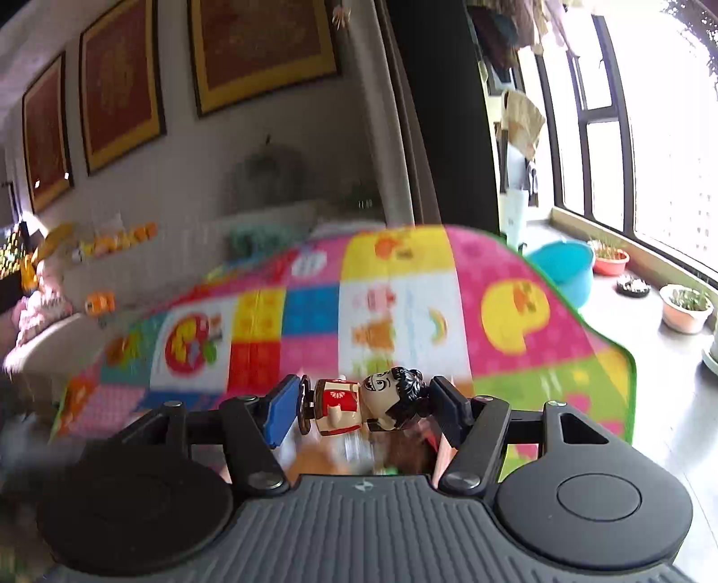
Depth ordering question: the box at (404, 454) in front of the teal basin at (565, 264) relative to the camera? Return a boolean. true
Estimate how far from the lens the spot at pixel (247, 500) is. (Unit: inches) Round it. 2 in
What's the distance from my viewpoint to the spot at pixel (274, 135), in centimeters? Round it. 128 cm
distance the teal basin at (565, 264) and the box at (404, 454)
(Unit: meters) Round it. 1.08 m
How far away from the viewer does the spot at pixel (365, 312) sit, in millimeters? 547 mm
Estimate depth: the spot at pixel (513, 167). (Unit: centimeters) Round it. 308 cm
